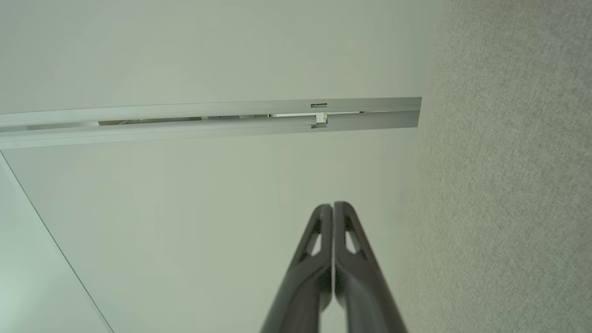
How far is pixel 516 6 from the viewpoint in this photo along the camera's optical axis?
19.1cm

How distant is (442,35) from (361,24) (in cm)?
35.0

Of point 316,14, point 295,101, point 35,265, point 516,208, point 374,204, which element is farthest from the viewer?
point 35,265

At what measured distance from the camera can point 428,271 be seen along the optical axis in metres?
0.345

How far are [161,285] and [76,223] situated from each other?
314 mm

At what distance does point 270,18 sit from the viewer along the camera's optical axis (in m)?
0.644

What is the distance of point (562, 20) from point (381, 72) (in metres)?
0.546

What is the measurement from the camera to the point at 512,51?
195 mm

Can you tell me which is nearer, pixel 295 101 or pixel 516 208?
pixel 516 208

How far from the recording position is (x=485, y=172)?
22.6 cm

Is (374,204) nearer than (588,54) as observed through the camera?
No

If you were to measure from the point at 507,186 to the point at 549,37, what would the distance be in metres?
0.090

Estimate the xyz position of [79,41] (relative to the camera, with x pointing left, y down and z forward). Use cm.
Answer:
(43.4, -25.1, 69.1)

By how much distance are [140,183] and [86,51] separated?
1.066 ft

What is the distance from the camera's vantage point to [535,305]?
0.565 feet

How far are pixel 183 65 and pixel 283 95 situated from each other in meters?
0.212

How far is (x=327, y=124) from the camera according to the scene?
2.494 feet

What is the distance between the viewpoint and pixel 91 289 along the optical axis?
1.079 meters

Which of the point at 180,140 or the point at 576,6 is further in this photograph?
the point at 180,140

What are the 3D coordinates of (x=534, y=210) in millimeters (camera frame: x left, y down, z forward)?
(-138, 25, 174)

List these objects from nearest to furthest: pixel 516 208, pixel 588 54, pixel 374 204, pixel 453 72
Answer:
pixel 588 54 → pixel 516 208 → pixel 453 72 → pixel 374 204

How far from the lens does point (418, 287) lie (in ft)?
1.250

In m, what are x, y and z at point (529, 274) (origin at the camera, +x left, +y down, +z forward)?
(-0.140, 0.065, 0.179)
